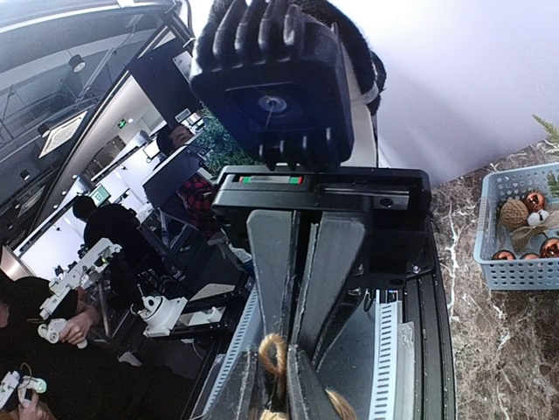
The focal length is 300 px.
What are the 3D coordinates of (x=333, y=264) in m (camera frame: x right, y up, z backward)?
(0.022, -0.020, -0.106)

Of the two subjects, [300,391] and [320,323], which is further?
[320,323]

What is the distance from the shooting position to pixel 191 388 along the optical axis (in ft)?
2.03

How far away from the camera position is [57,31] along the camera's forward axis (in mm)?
2190

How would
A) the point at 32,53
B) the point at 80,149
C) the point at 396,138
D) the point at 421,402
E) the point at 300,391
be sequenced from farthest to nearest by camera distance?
1. the point at 80,149
2. the point at 32,53
3. the point at 396,138
4. the point at 421,402
5. the point at 300,391

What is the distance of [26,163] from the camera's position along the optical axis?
3518 millimetres

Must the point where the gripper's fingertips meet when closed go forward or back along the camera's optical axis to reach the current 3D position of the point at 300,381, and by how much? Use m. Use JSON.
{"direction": "back", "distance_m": 0.023}

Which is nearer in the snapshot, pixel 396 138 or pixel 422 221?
pixel 422 221

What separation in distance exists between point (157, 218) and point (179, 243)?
0.44 metres

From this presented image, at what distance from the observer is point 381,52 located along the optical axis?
0.56 m

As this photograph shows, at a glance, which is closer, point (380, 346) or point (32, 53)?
point (380, 346)

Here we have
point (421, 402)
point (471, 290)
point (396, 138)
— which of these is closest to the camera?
point (421, 402)

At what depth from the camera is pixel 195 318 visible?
861 millimetres

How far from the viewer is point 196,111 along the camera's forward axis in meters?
0.82

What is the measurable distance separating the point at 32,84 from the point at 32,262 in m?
2.08

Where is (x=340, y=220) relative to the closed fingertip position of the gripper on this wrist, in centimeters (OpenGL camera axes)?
(2.5, 4.8, -1.6)

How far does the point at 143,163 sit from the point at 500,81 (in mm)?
3841

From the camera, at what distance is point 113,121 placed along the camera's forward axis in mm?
4004

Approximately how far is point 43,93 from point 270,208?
4303 millimetres

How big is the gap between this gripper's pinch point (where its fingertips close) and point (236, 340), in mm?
646

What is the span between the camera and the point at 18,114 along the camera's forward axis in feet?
8.96

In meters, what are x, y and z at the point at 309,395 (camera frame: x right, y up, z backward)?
(0.010, -0.046, -0.064)

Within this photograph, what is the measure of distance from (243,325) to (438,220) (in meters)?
0.52

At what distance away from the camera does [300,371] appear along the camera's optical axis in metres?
0.07

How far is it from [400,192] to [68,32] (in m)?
3.70

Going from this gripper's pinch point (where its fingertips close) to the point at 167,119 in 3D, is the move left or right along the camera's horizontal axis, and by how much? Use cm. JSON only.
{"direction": "left", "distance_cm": 28.6}

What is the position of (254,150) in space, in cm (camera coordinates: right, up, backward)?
(-0.5, 1.9, -9.4)
